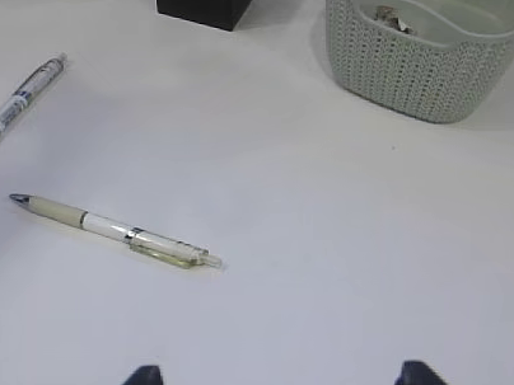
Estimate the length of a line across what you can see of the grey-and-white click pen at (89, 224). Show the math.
Actual span ≈ 14.9 cm
Endpoints: (10, 199), (221, 267)
Span in pixels = sqrt((221 - 10)^2 + (267 - 199)^2) = 222 px
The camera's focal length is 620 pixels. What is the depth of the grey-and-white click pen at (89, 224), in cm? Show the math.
Distance = focal length * actual span / span in pixels = 620 * 14.9 / 222 = 41.6 cm
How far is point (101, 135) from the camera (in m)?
0.47
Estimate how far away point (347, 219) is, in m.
0.43
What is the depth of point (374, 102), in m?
0.51
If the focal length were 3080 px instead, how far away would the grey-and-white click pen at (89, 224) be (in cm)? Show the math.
Distance = focal length * actual span / span in pixels = 3080 * 14.9 / 222 = 206.7 cm
